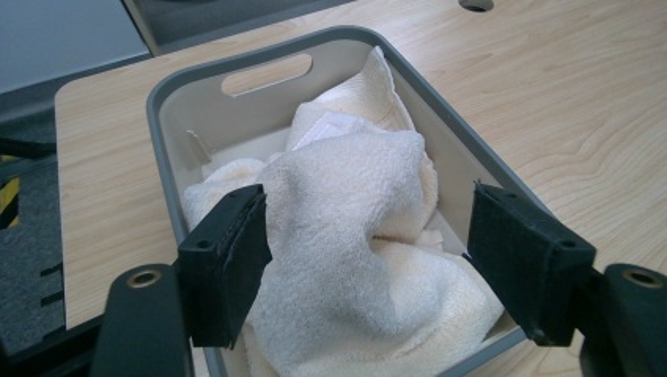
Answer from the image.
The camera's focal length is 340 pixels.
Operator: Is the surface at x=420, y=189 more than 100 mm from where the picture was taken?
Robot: yes
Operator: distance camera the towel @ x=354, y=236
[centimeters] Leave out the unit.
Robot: 14.4
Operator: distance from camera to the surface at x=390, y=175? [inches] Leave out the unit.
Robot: 6.7
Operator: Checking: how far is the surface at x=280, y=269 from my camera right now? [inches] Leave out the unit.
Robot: 6.2
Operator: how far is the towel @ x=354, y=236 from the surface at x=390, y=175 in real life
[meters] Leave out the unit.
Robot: 0.042
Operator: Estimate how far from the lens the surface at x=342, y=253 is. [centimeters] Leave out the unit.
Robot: 14.4
